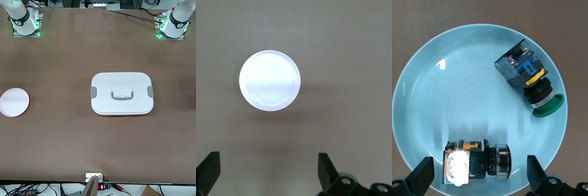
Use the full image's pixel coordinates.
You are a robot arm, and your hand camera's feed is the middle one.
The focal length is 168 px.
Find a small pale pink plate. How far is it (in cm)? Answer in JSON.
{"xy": [269, 80], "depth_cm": 51.0}
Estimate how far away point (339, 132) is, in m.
0.557
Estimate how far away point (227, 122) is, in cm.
54.5
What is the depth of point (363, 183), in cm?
59.7
